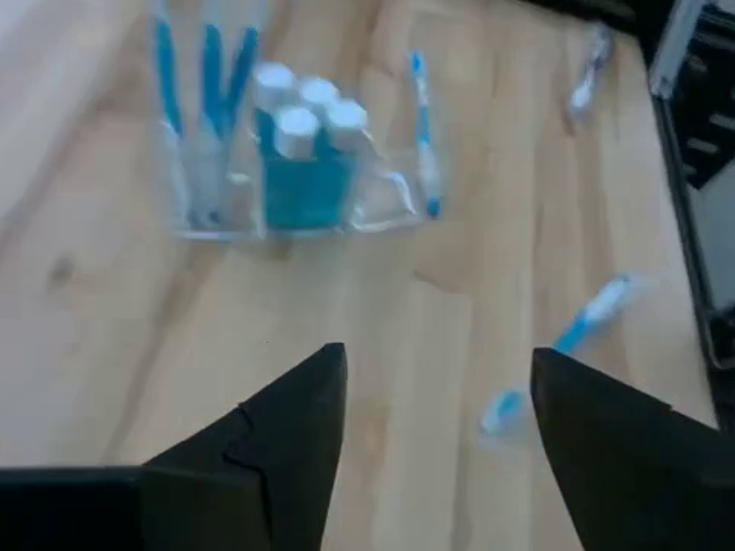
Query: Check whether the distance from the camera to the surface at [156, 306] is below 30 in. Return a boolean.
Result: True
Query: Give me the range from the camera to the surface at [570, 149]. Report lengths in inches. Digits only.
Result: 17.9
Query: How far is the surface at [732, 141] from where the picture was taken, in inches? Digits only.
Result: 25.7
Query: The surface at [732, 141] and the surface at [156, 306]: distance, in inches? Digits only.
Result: 29.5
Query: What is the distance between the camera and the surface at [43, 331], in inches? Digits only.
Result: 11.4
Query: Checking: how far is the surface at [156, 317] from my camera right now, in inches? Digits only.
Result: 12.0
